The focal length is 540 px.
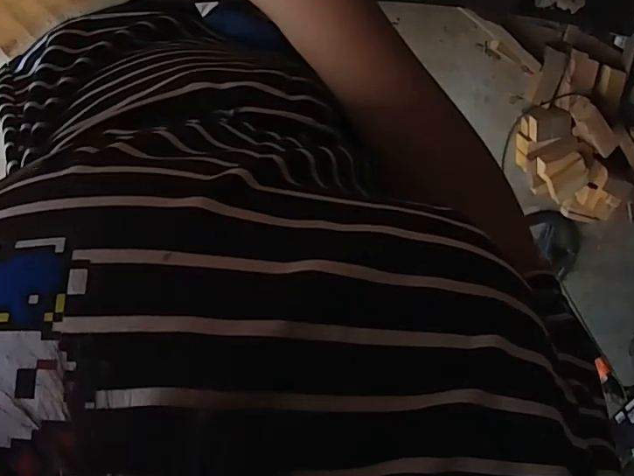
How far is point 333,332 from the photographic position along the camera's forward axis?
5.42 inches

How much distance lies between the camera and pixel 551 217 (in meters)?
1.743

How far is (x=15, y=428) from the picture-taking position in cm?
9.8

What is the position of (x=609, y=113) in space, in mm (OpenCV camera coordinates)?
(877, -358, 1376)

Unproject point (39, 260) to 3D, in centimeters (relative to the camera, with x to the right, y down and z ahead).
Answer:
(-6.8, 0.5, 12.0)

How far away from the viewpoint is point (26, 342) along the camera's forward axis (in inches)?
4.28

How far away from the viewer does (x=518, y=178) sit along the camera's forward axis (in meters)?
1.613

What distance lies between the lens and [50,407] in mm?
102

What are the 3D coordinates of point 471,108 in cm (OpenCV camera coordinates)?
(45.8, -36.3, 147.2)

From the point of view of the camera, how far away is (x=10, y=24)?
1.327 feet

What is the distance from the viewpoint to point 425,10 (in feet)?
4.151

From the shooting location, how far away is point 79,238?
0.125m
